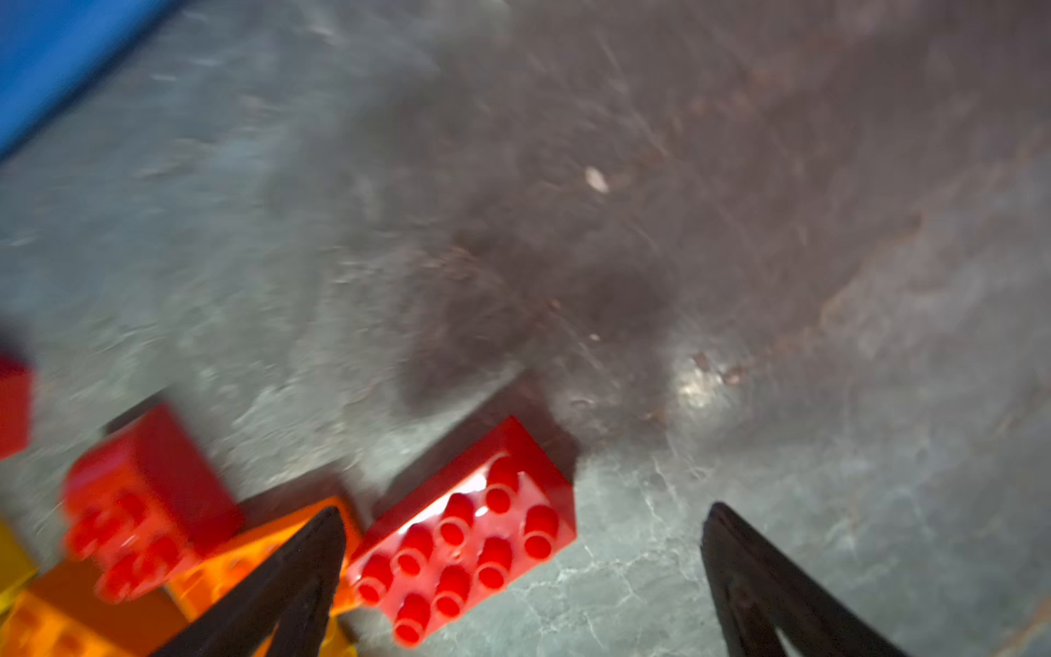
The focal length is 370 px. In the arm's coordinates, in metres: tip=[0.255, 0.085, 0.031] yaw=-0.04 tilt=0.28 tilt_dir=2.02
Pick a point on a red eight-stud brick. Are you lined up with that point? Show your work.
Red eight-stud brick: pixel (466, 529)
Spot straight below the gripper: (516, 519)
Offset right in the image ≈ -0.013 m
Offset up in the image ≈ -0.003 m
Image right, in the arm's axes = (cos(yaw), sin(yaw)) = (cos(-0.04), sin(-0.04)) = (0.999, -0.040)
Image up, in the arm's axes = (-sin(yaw), cos(yaw)) = (0.040, 0.999)
Move = offset right × image right + offset up × image up = -0.013 × (0.999, -0.040) + (-0.003) × (0.040, 0.999) = (-0.013, -0.002) m
New position = tip + move = (0.255, 0.085) + (-0.013, -0.002) = (0.242, 0.083) m
Distance to move = √((-0.013)² + (-0.002)²) = 0.013 m
Lined up (within 0.02 m)? 0.013 < 0.02, so yes
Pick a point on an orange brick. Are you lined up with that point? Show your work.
Orange brick: pixel (244, 552)
Spot straight below the gripper: (516, 519)
Offset right in the image ≈ -0.093 m
Offset up in the image ≈ -0.029 m
Image right, in the arm's axes = (cos(yaw), sin(yaw)) = (cos(-0.04), sin(-0.04)) = (0.999, -0.040)
Image up, in the arm's axes = (-sin(yaw), cos(yaw)) = (0.040, 0.999)
Move = offset right × image right + offset up × image up = -0.093 × (0.999, -0.040) + (-0.029) × (0.040, 0.999) = (-0.094, -0.025) m
New position = tip + move = (0.255, 0.085) + (-0.094, -0.025) = (0.161, 0.060) m
Distance to move = √((-0.094)² + (-0.025)²) = 0.097 m
Lined up (within 0.02 m)? 0.097 ≥ 0.02, so no
